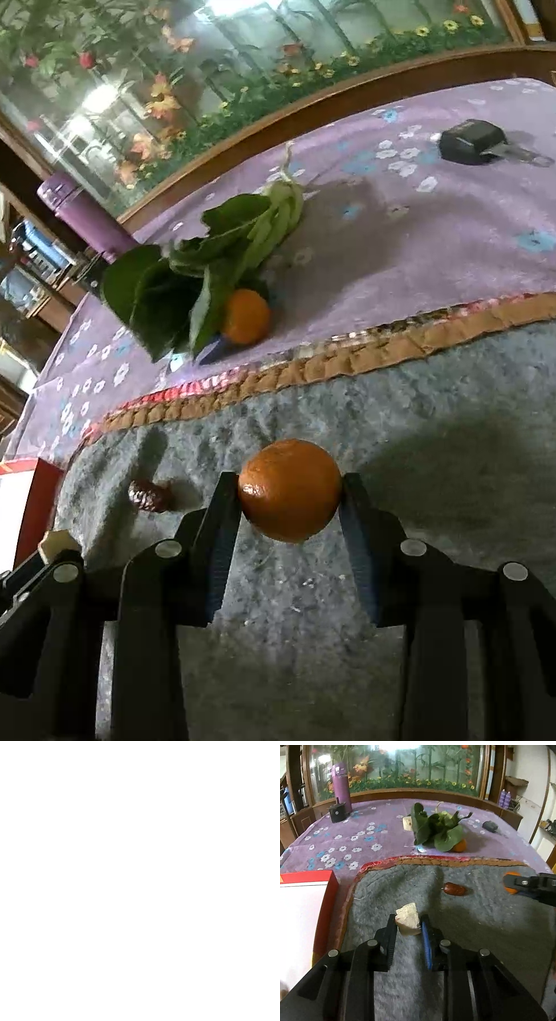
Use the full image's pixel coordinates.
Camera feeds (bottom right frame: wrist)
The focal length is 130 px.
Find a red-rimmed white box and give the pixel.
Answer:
[283, 915]

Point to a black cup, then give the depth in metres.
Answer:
(337, 812), 0.329 metres

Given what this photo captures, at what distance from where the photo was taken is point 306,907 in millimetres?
130

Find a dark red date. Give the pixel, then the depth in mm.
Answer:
[454, 889], 164 mm

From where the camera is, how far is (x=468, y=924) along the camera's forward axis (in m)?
0.143

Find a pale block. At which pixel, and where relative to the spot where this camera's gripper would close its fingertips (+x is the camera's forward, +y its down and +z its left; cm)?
(407, 823), offset (16.3, -18.0, 1.3)

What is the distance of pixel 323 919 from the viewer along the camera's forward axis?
11.2cm

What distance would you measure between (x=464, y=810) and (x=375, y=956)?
23.15 inches

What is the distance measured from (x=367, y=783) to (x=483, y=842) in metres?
1.207

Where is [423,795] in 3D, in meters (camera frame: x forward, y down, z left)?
(1.034, -0.821, -0.070)

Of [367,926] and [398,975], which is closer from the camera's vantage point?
[398,975]

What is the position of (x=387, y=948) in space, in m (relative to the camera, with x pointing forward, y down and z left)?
(0.073, 0.041, 0.019)

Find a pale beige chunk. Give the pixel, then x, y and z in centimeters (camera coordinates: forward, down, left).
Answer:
(408,918), at (10.3, 2.9, 0.8)

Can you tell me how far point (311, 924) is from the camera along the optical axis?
0.117m

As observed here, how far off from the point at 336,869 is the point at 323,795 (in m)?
1.324

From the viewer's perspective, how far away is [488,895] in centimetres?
17.5

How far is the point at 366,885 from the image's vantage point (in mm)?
160

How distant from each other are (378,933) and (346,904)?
0.079 meters

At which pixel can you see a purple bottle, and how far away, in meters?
(341, 785), 0.321 meters

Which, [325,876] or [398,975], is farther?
[325,876]

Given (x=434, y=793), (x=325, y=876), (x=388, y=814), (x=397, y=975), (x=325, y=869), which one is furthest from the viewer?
(x=434, y=793)

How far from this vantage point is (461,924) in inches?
5.61

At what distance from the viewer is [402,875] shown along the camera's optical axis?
0.177m
